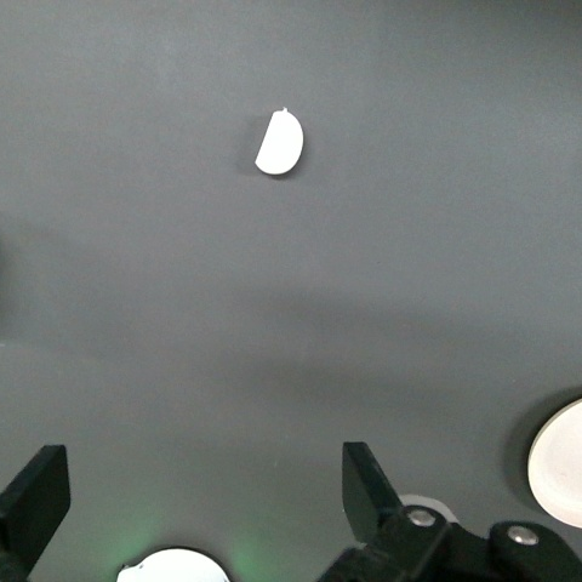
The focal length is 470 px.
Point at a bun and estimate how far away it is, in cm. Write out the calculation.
Pixel: (278, 141)
Edges: (272, 175), (292, 114)
Size in the image = sqrt((292 - 272)^2 + (175 - 114)^2) = 64 px
True size: about 6.6 cm
Distance = focal length * true size / size in the image = 470 * 6.6 / 64 = 48.5 cm
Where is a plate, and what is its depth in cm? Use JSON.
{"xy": [577, 461], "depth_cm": 59.2}
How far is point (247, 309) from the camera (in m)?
0.57
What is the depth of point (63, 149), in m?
0.53
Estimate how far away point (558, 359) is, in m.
0.57
